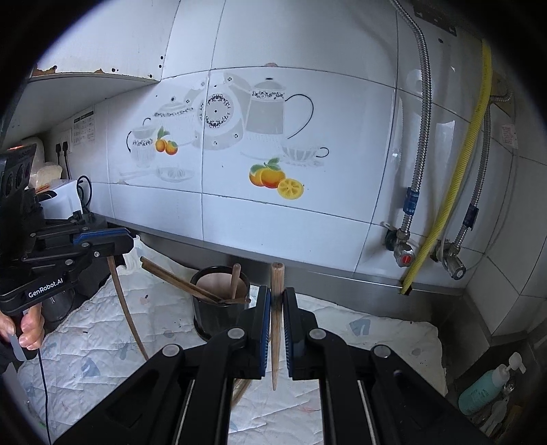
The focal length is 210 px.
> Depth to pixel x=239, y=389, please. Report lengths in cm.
Approximately 26.7 centimetres.
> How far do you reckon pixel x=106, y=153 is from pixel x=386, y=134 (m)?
Approximately 0.661 metres.
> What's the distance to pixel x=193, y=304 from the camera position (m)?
Approximately 0.324 metres.
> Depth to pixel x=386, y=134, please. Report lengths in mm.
Approximately 283 millimetres.
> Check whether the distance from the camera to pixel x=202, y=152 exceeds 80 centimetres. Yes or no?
No.
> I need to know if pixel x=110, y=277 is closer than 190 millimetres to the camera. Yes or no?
No.
